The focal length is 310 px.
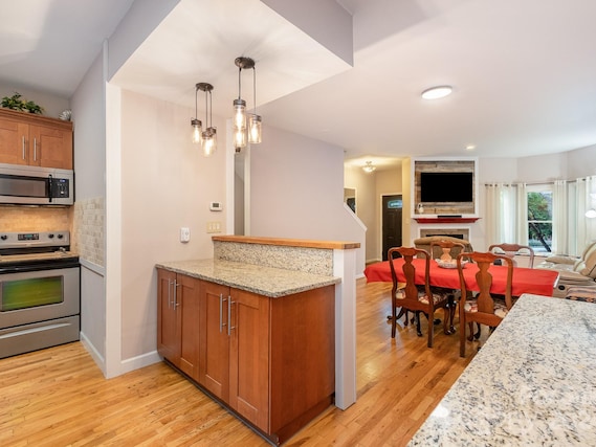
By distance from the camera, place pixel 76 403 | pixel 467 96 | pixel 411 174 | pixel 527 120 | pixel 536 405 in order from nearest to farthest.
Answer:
pixel 536 405, pixel 76 403, pixel 467 96, pixel 527 120, pixel 411 174

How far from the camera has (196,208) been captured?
3.05 meters

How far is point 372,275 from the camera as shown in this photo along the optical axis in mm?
3647

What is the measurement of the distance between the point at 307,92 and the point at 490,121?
275 cm

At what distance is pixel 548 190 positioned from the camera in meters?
6.49

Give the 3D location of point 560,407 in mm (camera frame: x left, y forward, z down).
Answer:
(-517, 619, 363)

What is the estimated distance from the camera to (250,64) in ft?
6.90

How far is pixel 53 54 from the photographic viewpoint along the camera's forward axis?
8.90 feet

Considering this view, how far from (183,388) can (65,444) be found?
752 millimetres

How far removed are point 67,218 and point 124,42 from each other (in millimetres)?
2429

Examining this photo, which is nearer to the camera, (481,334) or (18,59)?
(18,59)

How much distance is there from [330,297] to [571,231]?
253 inches

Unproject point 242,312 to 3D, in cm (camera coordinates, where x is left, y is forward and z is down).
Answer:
(34, 188, 54)

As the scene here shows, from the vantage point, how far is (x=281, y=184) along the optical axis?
15.4 ft

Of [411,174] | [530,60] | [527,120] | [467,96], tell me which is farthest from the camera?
[411,174]

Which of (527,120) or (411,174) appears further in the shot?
(411,174)

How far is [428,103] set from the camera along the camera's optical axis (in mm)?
3593

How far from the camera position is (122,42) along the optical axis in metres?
2.21

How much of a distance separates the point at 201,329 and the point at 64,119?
2.97 metres

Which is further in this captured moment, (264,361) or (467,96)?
(467,96)

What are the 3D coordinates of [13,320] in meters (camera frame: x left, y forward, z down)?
(2.65, 2.84, 0.91)

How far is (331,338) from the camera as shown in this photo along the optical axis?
6.84 ft

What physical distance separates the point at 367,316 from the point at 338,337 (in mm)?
2075
